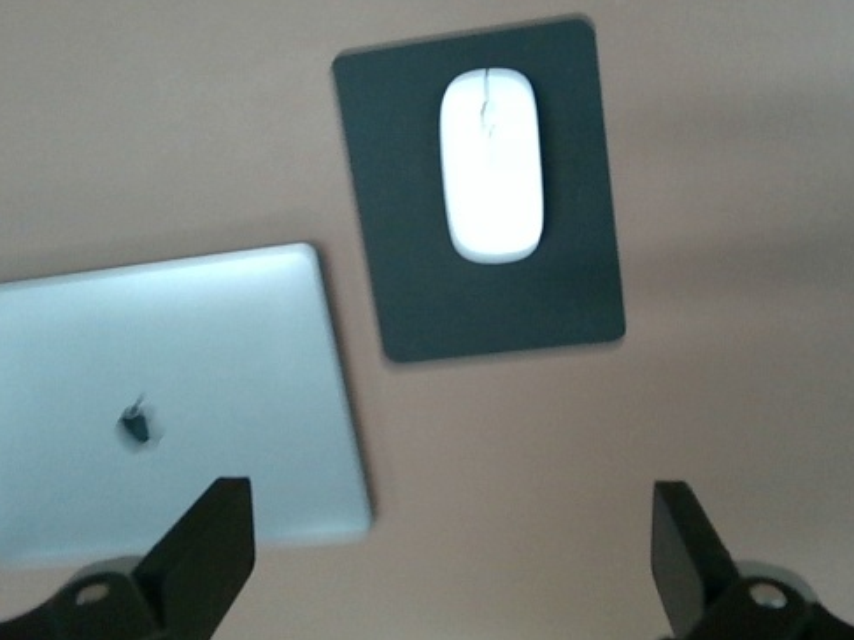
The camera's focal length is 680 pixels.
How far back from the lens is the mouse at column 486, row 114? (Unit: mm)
399 mm.

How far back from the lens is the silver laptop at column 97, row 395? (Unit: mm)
476 mm.

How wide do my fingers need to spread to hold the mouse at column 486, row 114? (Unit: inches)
2.3 in.

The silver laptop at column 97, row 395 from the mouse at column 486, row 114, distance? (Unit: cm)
33.9 cm.

